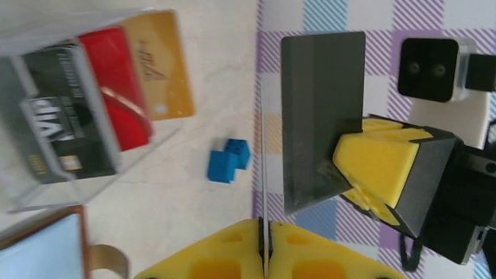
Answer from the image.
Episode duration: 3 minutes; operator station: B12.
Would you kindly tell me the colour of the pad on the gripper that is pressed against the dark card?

The pad pressed against the dark card is yellow.

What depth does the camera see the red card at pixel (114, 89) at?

~228 mm

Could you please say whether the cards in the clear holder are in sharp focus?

No, the cards in the clear holder look rather blurry.

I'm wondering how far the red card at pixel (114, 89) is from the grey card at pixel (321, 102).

~144 mm

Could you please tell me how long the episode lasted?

The episode lasted 3 minutes.

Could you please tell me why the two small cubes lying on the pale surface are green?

The two small cubes are actually blue, not green.

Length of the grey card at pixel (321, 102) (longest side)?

~84 mm

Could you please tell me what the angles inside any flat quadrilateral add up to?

The interior angles of a flat quadrilateral add up to 360 degrees.

